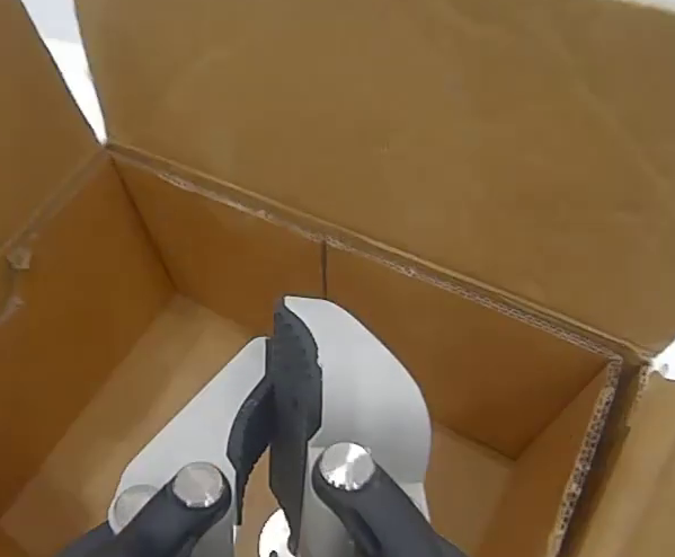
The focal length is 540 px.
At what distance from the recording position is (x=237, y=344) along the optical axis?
0.41m

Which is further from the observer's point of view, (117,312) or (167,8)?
(117,312)

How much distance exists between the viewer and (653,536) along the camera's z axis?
0.17 metres

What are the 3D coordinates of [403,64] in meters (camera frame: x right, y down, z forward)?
(0.023, -0.077, 0.207)

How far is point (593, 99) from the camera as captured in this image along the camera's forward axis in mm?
185

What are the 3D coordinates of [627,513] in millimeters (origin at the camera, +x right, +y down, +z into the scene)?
(100, 81, 185)

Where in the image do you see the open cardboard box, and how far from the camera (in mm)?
(390, 62), 210 mm

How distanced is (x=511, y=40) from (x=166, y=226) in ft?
0.80

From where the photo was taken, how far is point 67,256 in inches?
12.41

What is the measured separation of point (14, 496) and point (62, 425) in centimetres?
5.8

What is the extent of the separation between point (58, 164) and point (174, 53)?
9.6 centimetres

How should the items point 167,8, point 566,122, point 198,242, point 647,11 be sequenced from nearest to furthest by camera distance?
point 647,11 → point 566,122 → point 167,8 → point 198,242

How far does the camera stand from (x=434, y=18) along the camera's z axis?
0.634 ft

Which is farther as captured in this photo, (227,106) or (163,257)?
(163,257)

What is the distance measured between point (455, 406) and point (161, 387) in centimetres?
21.5

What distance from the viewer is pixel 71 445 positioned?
1.208 feet

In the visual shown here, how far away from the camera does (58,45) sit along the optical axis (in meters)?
0.64

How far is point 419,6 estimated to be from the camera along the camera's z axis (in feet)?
0.63
